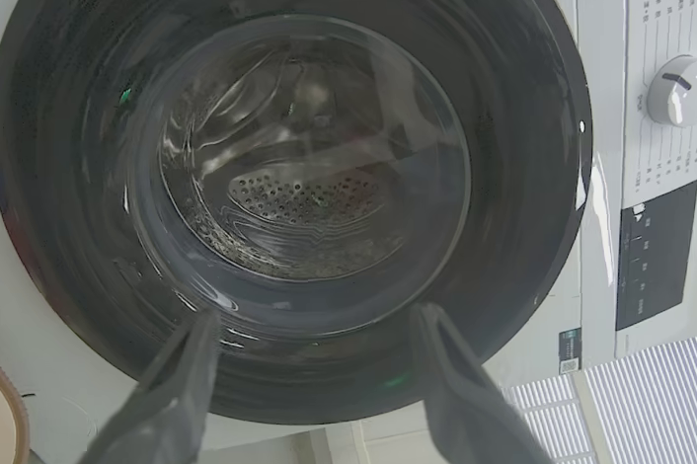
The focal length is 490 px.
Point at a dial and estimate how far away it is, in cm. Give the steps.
Location: (683, 87)
Opposite edges: (673, 124), (690, 55)
Size in the image = √((690 − 673)² + (124 − 55)²) = 71 px
Real size ≈ 5.6 cm
Distance = focal length × real size / size in the image = 490 × 5.6 / 71 = 38.6 cm
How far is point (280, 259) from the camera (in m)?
0.543
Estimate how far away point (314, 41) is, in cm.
39.6
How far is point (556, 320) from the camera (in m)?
0.530
